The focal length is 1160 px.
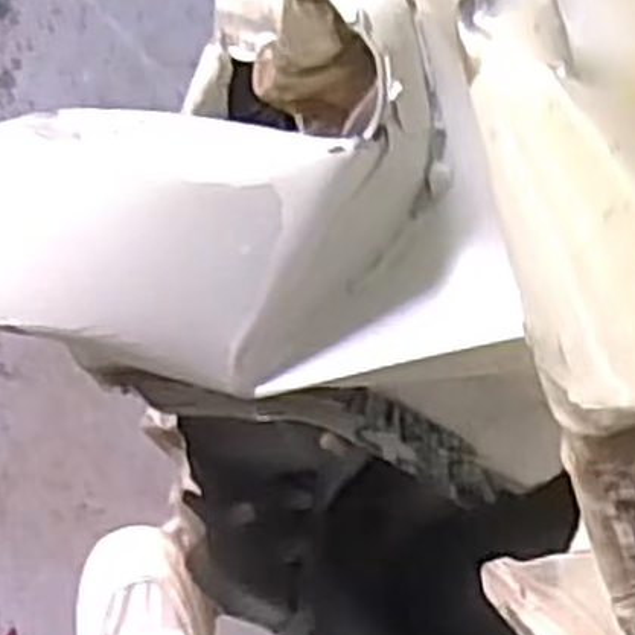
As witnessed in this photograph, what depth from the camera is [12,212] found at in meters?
0.345

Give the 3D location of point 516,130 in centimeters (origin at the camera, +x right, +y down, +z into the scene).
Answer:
(4.9, -4.6, 28.7)

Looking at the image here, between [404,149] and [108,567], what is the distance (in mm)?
623

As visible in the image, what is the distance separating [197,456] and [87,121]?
0.194 m

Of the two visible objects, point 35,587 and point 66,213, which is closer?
point 66,213

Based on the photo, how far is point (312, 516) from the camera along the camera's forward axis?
60.3 cm

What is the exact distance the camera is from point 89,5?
1.292 meters

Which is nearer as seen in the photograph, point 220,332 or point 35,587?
point 220,332

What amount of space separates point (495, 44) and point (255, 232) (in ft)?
0.273

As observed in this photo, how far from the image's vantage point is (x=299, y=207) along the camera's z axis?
1.051 feet

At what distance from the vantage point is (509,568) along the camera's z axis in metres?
0.362

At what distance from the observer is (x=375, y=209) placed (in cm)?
35.3

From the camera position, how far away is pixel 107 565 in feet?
2.948

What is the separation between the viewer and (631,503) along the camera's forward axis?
0.968 ft

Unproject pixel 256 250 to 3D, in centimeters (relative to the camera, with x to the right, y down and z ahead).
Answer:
(-1.7, -1.9, 32.6)

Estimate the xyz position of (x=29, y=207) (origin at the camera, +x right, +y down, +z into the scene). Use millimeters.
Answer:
(-87, -33, 343)

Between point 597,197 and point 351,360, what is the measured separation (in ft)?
0.339

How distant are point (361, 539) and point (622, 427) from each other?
502 mm

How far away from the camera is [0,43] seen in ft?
4.309

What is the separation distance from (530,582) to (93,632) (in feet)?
2.026
